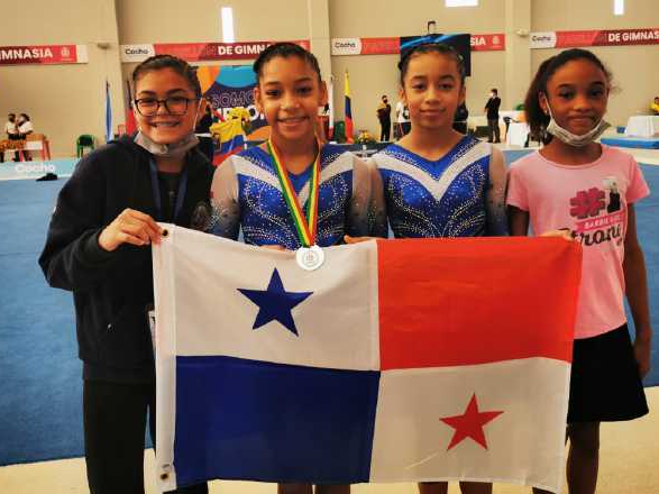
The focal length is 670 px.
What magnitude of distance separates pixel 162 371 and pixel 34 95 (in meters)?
22.9

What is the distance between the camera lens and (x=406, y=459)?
6.67 ft

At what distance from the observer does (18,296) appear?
613 cm

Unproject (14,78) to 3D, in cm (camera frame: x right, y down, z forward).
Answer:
(-1034, -554, 2184)

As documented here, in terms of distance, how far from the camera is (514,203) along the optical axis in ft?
7.14

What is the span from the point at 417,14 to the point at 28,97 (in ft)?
44.5

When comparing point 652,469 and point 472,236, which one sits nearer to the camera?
point 472,236

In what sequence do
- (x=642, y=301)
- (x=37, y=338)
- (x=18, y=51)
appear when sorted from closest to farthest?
(x=642, y=301), (x=37, y=338), (x=18, y=51)

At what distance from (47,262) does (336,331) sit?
0.86m

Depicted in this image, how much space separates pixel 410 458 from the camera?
203 centimetres

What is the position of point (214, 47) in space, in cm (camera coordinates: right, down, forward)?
(-386, -671, 2252)

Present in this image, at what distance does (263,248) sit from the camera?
193cm

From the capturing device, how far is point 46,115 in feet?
73.1

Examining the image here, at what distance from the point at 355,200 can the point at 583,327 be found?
2.71 ft

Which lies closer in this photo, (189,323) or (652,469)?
(189,323)

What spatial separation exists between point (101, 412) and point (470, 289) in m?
1.15

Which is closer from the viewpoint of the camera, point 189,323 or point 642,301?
point 189,323

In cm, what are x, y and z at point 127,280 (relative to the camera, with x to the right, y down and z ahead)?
(-59, 10, 196)

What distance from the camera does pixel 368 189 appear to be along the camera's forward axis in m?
2.15

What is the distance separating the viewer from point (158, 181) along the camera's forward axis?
2.03 meters

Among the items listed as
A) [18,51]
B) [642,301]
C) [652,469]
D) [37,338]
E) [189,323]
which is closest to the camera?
[189,323]

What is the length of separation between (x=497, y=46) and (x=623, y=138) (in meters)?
6.28

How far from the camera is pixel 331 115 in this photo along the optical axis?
73.5 feet
